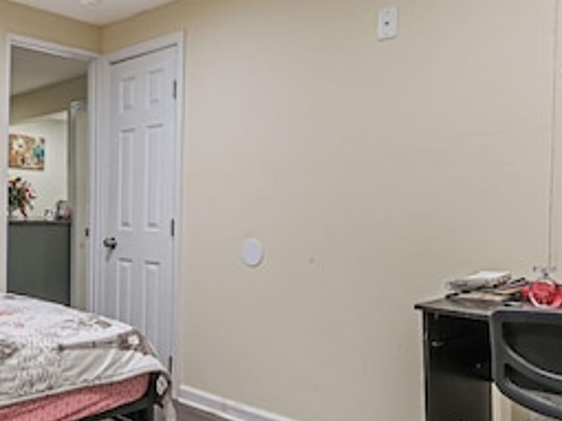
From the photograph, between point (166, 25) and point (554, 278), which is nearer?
point (554, 278)

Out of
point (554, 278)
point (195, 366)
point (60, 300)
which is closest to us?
point (554, 278)

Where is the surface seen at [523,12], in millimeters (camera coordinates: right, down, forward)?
(846, -726, 2362)

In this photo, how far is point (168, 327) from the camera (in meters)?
3.46

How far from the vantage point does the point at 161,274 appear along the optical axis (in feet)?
11.5

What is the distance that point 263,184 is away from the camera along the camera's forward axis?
10.1 ft

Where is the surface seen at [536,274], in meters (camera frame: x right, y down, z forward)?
(0.87, 0.23, 2.30)

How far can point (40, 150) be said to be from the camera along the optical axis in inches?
242

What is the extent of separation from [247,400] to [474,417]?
1253 mm

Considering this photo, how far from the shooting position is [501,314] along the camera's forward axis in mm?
1630

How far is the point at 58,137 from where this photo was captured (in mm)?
6318

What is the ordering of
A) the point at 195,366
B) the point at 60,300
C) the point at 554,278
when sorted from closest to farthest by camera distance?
1. the point at 554,278
2. the point at 195,366
3. the point at 60,300

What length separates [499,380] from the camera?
170 cm

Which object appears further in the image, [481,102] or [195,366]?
[195,366]

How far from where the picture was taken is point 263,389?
3.04 metres

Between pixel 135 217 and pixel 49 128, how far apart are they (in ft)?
10.6

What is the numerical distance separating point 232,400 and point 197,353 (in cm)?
33

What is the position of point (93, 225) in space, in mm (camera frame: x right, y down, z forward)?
(-1304, 106, 3840)

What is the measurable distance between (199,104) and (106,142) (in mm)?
837

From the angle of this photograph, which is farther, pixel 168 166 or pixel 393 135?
pixel 168 166

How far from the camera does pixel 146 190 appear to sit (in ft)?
11.7

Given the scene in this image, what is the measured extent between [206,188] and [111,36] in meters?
1.37

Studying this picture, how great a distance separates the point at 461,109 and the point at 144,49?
6.53 ft
